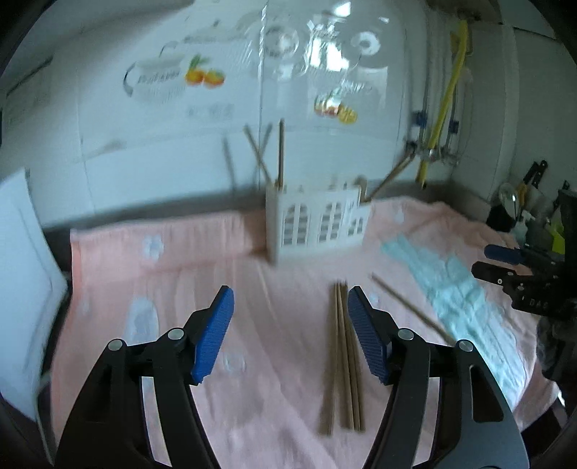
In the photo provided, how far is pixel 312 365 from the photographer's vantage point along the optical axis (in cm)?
23.2

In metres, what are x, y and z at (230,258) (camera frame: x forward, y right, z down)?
(0.393, -0.109, 0.046)

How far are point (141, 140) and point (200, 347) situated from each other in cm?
35.5

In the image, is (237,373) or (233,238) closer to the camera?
(237,373)

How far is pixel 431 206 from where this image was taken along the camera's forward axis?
21.26 inches

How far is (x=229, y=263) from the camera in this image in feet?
1.253

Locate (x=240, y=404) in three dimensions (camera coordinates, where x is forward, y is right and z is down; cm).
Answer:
(18.2, -5.4, 18.4)

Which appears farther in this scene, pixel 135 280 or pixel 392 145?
pixel 392 145

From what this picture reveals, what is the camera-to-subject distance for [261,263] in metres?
0.393

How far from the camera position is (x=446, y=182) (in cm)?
59.8

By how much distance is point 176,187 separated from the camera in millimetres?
345

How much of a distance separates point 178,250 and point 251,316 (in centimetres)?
17.8

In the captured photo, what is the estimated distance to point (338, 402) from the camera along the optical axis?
0.619 ft

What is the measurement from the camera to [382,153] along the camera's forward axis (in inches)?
18.20

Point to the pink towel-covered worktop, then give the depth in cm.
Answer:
[180,260], 35.8 cm

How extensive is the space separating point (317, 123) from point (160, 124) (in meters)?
0.276

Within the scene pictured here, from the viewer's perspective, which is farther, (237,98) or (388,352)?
(237,98)

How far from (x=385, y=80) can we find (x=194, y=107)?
0.390 metres
